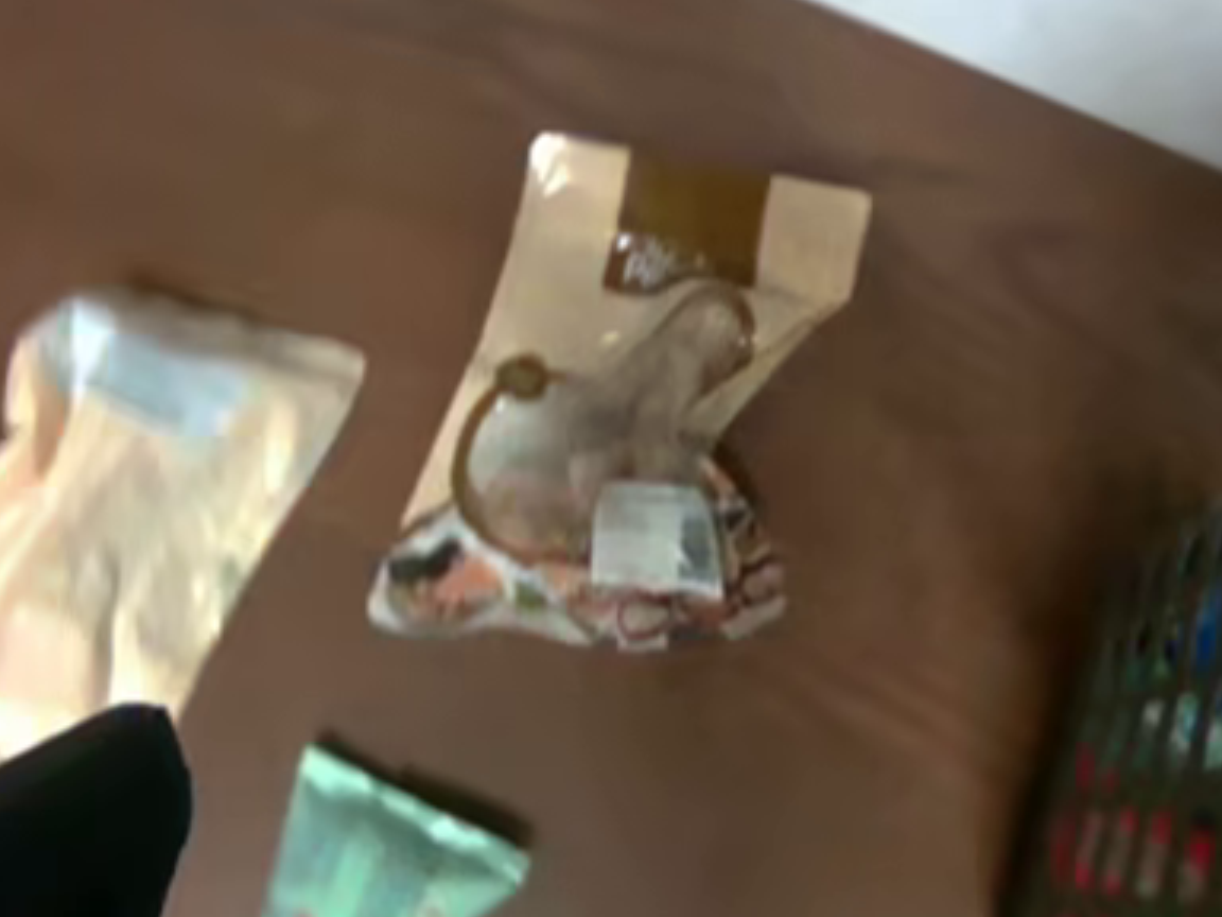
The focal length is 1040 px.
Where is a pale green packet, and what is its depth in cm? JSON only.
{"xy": [396, 874], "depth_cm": 33.7}
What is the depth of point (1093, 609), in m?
0.45
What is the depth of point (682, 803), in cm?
39.5
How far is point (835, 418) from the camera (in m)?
0.46
